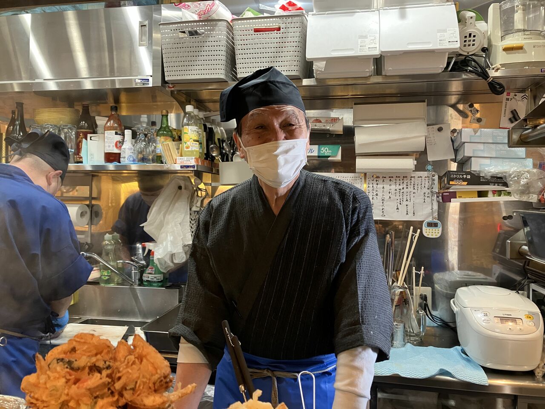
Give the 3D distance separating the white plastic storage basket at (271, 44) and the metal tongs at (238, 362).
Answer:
3.1 feet.
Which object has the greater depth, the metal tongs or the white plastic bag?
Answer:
The white plastic bag.
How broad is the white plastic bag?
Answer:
0.5 feet.
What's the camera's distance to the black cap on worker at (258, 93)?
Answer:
3.2 feet.
